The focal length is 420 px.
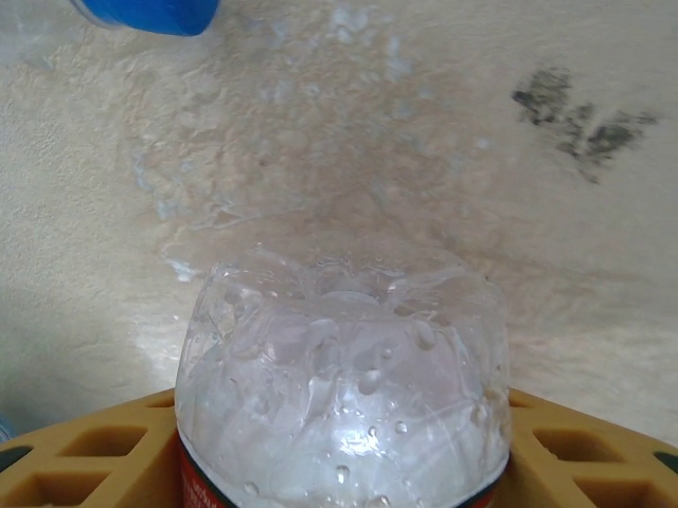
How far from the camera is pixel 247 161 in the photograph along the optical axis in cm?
10.8

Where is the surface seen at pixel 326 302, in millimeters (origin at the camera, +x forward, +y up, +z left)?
(74, -9, 2)

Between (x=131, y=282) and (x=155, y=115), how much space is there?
0.05m

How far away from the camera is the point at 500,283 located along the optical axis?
0.356 feet

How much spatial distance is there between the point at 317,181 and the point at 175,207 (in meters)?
0.04

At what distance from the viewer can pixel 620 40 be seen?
9.0cm

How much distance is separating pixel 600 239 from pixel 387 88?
0.06 m

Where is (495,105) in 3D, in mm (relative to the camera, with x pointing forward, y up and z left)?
(97, 34, -37)

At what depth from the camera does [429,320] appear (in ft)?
0.23

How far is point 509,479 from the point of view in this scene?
68 millimetres

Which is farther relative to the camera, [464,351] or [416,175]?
[416,175]

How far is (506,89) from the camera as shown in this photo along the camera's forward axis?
3.76 inches

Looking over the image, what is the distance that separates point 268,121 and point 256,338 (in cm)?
6.0

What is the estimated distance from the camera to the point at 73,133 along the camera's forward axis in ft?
0.37

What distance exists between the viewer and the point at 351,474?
0.180 ft

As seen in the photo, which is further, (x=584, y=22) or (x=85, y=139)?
(x=85, y=139)

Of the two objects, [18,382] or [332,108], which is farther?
[18,382]

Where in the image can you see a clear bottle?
(339, 370)
